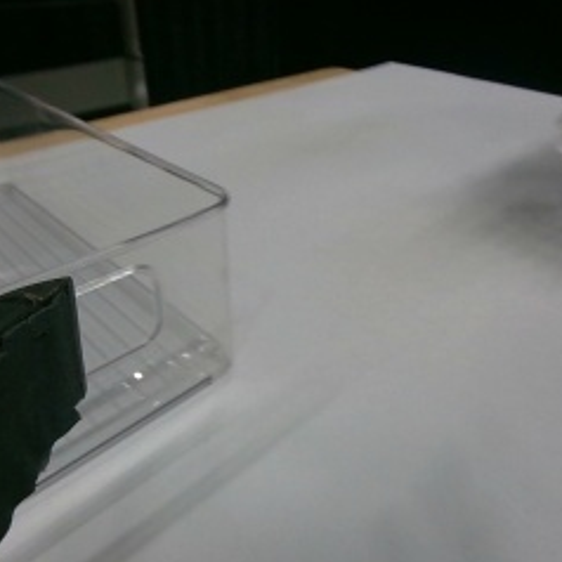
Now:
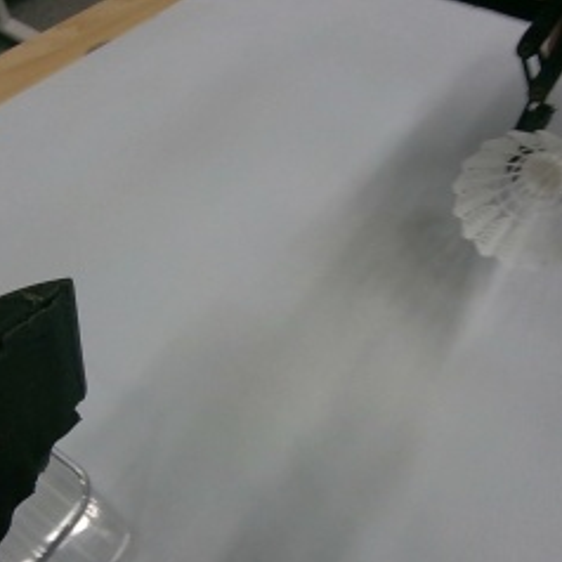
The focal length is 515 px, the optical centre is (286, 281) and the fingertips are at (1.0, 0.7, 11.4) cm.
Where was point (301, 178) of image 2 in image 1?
[414, 171]
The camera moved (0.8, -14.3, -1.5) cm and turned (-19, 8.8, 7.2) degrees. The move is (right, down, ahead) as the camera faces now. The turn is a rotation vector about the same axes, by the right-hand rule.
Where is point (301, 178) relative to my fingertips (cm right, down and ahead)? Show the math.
Match in image 1: (414, 171)
Lens distortion: small
With the camera's turn undone = (414, 171) rotated by (19, -8.8, -7.2) degrees = (316, -36)
Parallax in y = -36 - 178 = -214 px
Pixels from centre = -36 - 281 = -317 px
Depth = (focal length * move down - pixels from centre * move ahead) / parallax = (515 * (-14.3) - (-317) * (-1.5)) / (-214) = (-7364.5 - 475.5) / (-214) = -7840 / (-214) = 36.6 cm
Right of the camera = (x - centre x) * depth / focal length = (301 - 286) * 36.6 / 515 = 1.1 cm
Down from the camera = (y - centre y) * depth / focal length = (178 - 281) * 36.6 / 515 = -7.3 cm
Offset = (right, down, depth) - fingertips = (1.1, -7.3, 36.6) - (1.0, 0.7, 11.4) = (0.1, -8.0, 25.2) cm
Between the fingers? no
